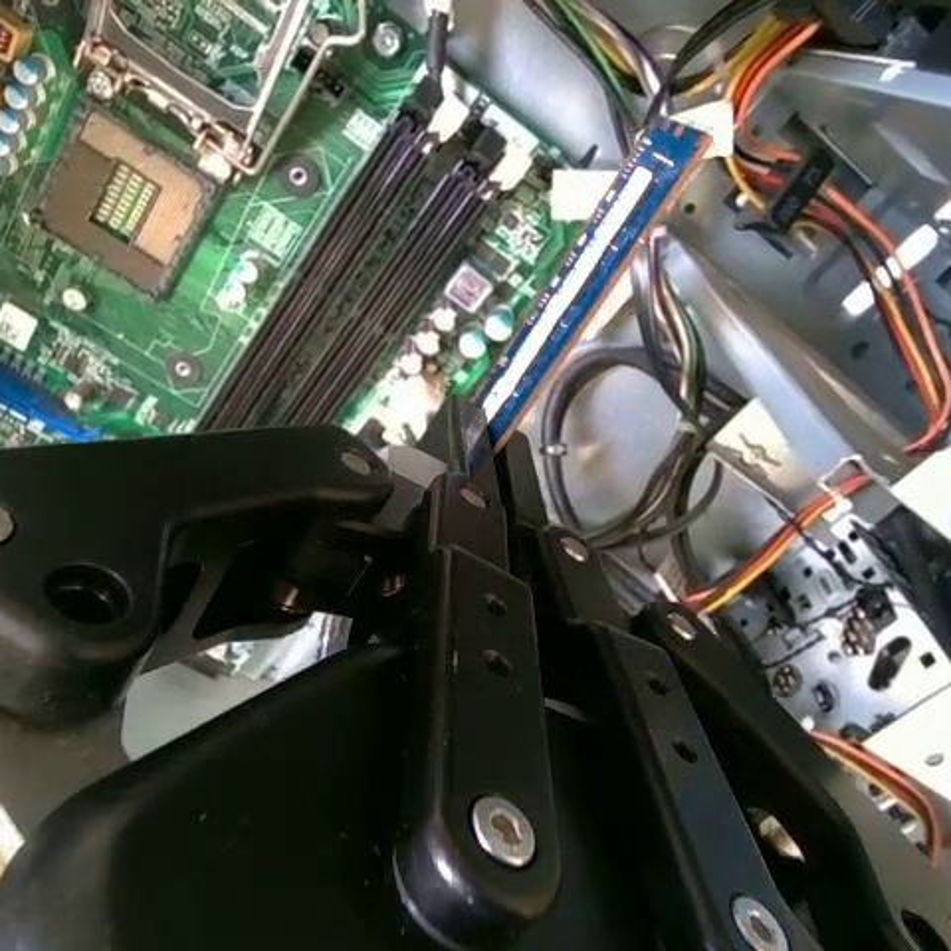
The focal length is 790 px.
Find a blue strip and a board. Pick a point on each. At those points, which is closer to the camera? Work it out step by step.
Blue strip: at (666, 157), depth ≈ 13.2 cm
Board: at (133, 357), depth ≈ 25.7 cm
Compare the depths: 13.2 < 25.7
Answer: blue strip
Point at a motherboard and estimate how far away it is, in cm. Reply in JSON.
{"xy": [107, 218], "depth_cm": 23.4}
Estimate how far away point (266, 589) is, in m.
0.104
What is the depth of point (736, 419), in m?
0.216
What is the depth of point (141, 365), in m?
0.259
